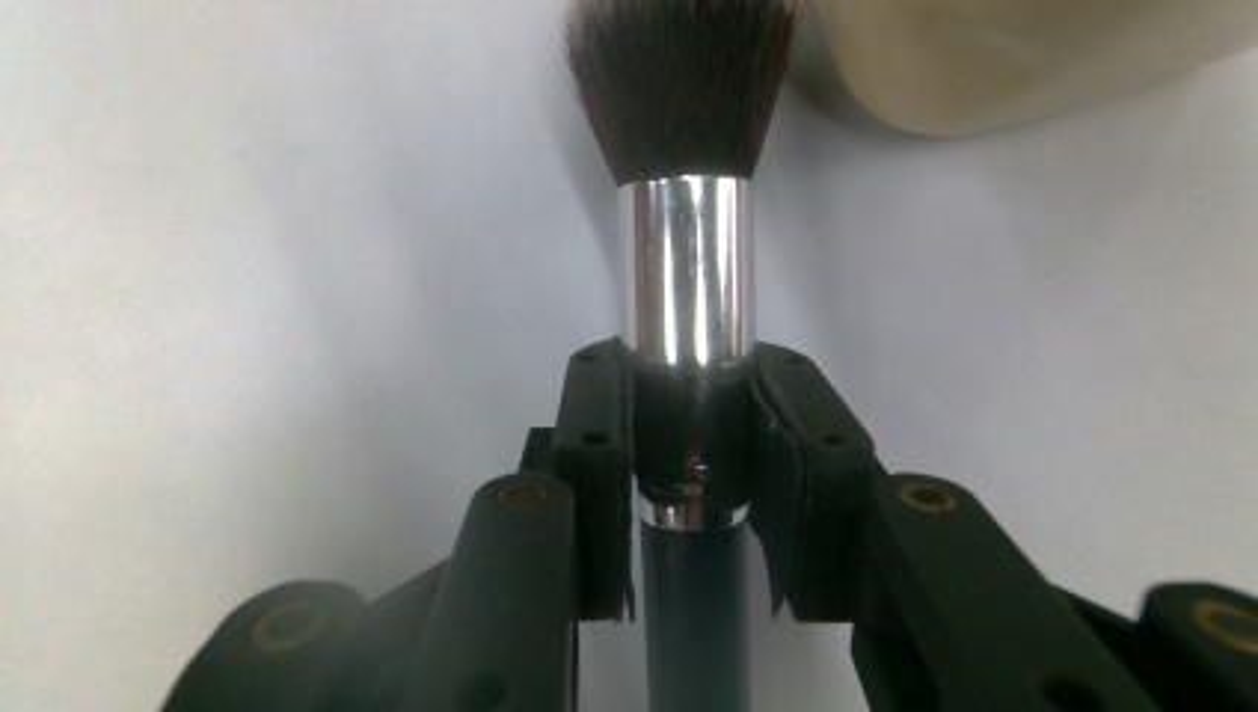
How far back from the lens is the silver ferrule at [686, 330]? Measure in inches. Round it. 3 inches
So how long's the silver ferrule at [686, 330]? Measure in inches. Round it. 1 inch
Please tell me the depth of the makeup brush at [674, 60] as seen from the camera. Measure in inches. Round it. 3 inches
